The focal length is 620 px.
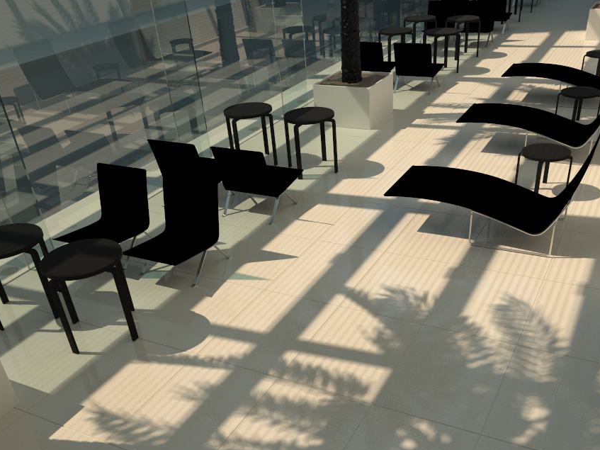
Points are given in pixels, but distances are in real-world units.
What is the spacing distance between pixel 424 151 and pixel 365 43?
3.67m

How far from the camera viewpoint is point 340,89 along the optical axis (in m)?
10.4

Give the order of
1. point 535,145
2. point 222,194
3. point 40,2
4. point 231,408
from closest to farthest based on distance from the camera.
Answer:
point 231,408
point 40,2
point 535,145
point 222,194

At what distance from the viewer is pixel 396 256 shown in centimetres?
651

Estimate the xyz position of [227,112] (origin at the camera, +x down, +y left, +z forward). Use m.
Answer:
(-1.53, 1.00, 9.02)

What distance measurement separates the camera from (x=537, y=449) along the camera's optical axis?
12.9 ft

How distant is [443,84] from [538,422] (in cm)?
933

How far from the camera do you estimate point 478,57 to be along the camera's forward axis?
14.4 meters

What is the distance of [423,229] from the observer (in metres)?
7.04

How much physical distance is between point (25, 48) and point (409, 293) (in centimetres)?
454

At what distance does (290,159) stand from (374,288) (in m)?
3.59

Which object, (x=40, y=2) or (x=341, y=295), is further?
(x=40, y=2)

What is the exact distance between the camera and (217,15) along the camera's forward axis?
30.7ft

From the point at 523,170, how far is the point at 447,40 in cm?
594

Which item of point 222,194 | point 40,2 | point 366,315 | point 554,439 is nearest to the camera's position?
point 554,439

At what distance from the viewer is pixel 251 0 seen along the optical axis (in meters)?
10.0

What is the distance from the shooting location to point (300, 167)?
860 cm

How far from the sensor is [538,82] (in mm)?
12125

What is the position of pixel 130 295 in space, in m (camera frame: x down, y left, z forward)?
(0.67, 1.61, 5.90)

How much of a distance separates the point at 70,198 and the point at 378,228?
3.54 meters

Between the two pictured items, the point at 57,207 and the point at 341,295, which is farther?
the point at 57,207

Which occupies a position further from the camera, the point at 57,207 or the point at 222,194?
the point at 222,194

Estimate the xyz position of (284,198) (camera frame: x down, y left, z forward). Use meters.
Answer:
(-0.33, 0.20, 8.15)
